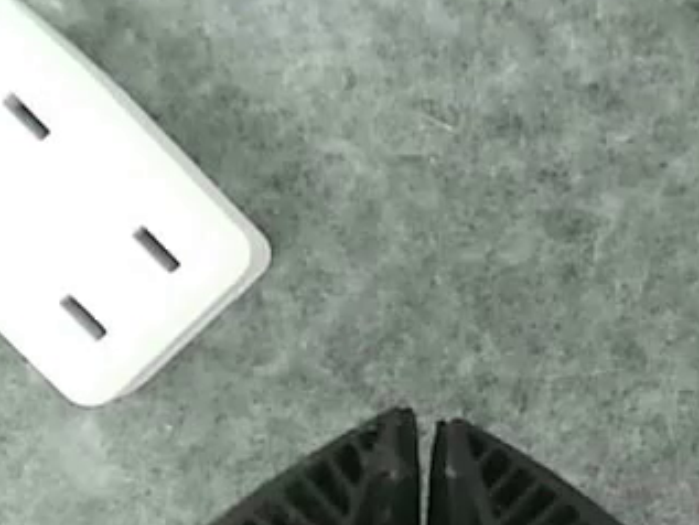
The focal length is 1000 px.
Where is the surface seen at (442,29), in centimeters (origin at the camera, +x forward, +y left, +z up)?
(14.3, -1.3, 3.3)

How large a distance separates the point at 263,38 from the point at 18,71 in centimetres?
3.3

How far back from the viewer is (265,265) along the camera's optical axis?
142 mm

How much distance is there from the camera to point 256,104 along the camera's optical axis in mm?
144

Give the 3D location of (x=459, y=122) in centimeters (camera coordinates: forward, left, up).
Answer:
(14.4, -1.6, 2.0)

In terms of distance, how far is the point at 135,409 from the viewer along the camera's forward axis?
0.146 meters

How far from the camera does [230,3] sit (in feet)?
0.472

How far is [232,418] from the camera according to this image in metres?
0.146

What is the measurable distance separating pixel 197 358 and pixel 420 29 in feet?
0.185

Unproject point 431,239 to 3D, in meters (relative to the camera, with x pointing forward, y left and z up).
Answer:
(0.145, -0.012, 0.003)

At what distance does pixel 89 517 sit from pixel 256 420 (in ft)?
0.088

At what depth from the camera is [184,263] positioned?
0.421ft

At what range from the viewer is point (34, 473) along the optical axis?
0.481ft

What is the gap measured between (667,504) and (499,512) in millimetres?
46

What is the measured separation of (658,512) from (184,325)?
2.94 inches

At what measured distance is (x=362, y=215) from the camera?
0.474ft

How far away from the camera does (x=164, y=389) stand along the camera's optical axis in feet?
0.478

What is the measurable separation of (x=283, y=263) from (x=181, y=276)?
0.066ft
